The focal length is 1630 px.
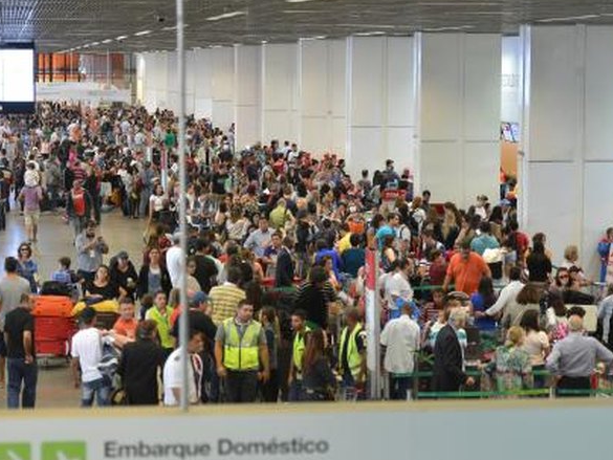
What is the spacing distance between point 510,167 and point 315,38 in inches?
360

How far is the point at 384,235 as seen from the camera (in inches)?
823

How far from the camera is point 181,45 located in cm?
713

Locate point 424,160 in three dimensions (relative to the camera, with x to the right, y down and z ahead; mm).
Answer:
(2217, -1295, 30499)

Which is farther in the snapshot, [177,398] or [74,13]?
[74,13]

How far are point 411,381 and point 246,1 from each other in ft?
25.7

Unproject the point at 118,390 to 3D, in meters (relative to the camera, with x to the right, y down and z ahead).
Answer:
(-1.61, 1.38, 13.94)

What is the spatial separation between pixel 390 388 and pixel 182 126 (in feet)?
25.6

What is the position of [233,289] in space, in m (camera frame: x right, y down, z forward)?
(-0.73, 0.59, 16.17)

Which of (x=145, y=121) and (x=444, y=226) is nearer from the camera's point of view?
(x=444, y=226)

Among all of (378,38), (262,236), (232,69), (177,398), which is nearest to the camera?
(177,398)

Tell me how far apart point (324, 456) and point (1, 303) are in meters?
10.4

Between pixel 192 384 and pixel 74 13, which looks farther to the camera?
pixel 74 13

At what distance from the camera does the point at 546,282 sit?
786 inches

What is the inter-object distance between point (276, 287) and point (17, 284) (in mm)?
3896

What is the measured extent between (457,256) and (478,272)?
1.19 feet

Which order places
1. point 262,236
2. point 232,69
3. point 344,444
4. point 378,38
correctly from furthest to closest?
point 232,69 > point 378,38 > point 262,236 > point 344,444

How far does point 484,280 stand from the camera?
690 inches

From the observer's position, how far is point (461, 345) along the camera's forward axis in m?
14.7

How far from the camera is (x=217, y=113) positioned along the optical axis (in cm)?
5665

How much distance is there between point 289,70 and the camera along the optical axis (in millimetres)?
45699

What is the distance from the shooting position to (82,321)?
14590 mm

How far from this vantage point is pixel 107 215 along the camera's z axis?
38.3 meters
